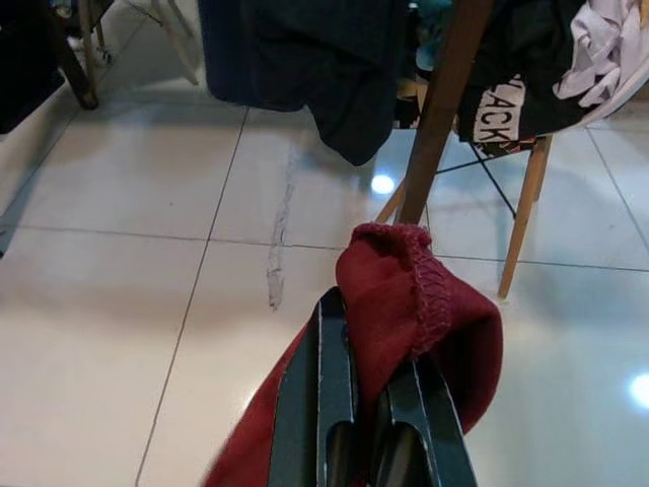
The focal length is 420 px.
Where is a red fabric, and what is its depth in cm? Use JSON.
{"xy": [411, 308], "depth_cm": 7.1}
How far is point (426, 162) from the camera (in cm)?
70.0
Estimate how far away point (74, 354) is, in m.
0.848
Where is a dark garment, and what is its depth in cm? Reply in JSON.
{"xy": [328, 56], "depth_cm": 45.0}
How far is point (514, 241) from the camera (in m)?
0.868
